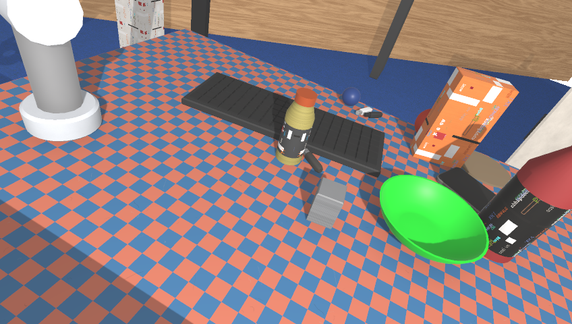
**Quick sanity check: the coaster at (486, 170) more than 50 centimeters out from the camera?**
Yes

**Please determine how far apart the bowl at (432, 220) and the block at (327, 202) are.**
18.6 centimeters

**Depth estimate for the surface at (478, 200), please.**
52.1 centimeters

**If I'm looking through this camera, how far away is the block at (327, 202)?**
38.9 centimeters

